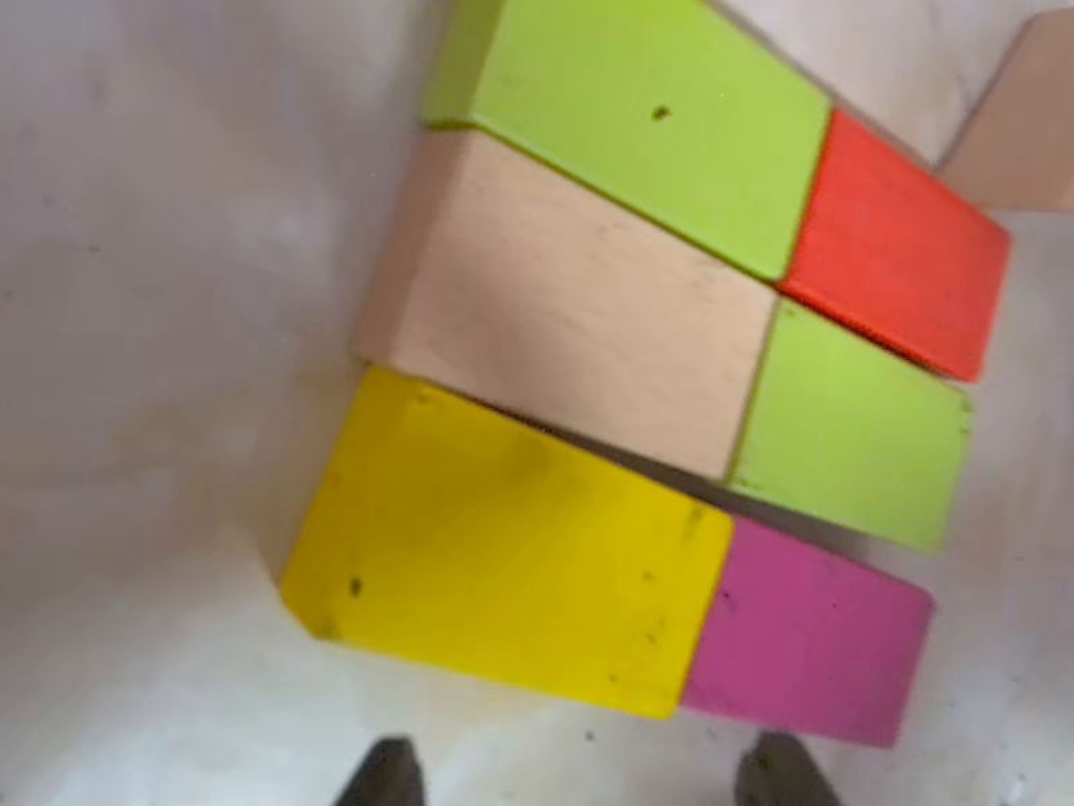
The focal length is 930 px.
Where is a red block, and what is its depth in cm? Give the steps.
Pixel: (896, 262)
Endpoints: (860, 333), (938, 181)
Size in pixels = √((938 − 860)² + (333 − 181)²) = 171 px
Physical size ≈ 3.0 cm
Depth = focal length × physical size / size in pixels = 930 × 3.0 / 171 = 16.3 cm
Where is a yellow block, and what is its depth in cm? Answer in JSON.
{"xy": [486, 553], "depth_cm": 11.7}
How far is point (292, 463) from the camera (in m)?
0.12
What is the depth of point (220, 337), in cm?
11.1
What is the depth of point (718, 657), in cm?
14.3
